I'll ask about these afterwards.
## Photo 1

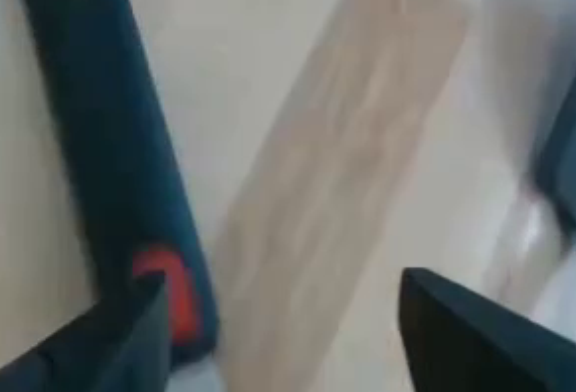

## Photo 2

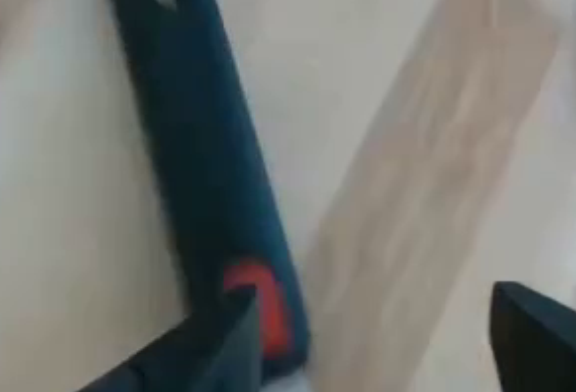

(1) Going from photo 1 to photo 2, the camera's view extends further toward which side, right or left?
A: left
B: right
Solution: A
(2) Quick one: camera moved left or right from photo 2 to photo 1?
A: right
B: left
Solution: A
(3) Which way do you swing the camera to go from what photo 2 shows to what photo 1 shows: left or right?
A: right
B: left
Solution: A
